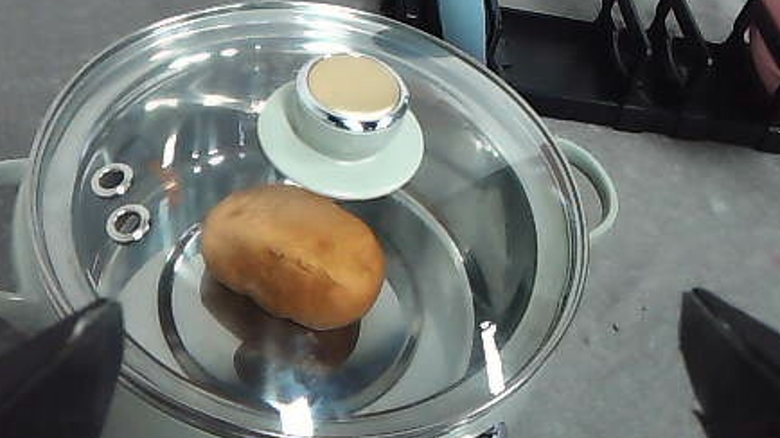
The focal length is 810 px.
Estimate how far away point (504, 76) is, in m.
0.64
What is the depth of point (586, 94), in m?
0.67
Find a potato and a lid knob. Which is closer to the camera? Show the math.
Potato: at (284, 246), depth ≈ 38.3 cm
Lid knob: at (340, 130), depth ≈ 31.6 cm
Compare the depths: 31.6 < 38.3
Answer: lid knob
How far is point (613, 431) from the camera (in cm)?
46.6
